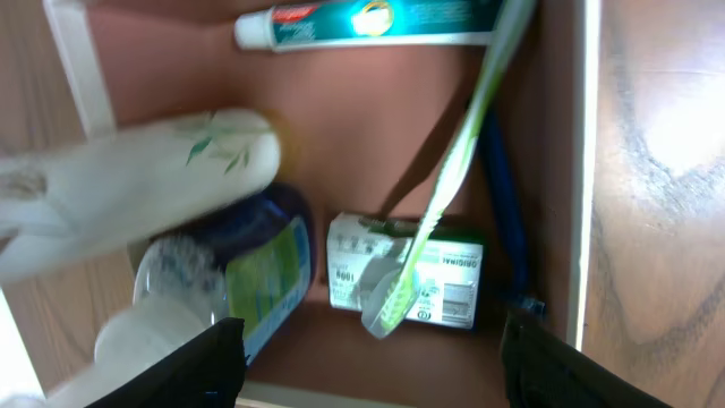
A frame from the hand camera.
**please estimate depth for the toothpaste tube at (374, 20)
Report lengths in cm. A rough figure will do. Use a full sentence.**
From the lens, the toothpaste tube at (374, 20) is about 18 cm away.

**what depth is the small white-and-green box at (436, 278) at
Report lengths in cm. A rough figure will do. Use a full sentence.**
The distance between the lens and the small white-and-green box at (436, 278) is 20 cm.

**At what distance from the camera does the spot at pixel (704, 255) appear (cm)? A rough figure will do. Use a full sentence.**
From the lens, the spot at pixel (704, 255) is about 18 cm away.

**Could you estimate how far the blue bottle at (266, 272) is from the camera (cm)? A rough figure will do. Use a full sentence.**
The camera sees the blue bottle at (266, 272) at a depth of 19 cm.

